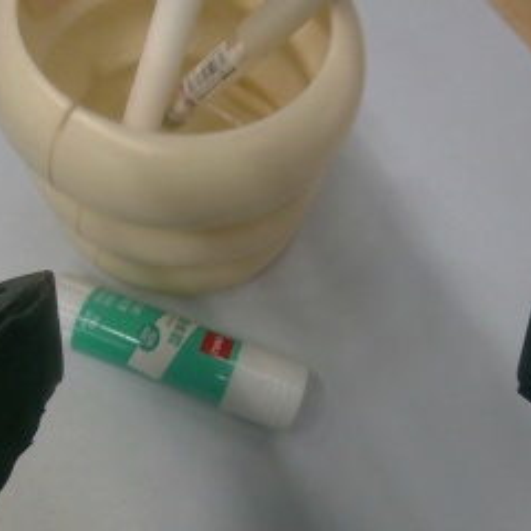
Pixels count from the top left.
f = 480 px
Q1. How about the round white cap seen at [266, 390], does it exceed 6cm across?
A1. no

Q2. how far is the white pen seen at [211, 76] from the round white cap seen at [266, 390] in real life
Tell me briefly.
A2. Roughly 10cm in a straight line.

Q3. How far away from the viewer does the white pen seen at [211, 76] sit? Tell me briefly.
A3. Depth: 14cm.

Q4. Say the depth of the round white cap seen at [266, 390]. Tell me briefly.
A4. Maybe 16cm.

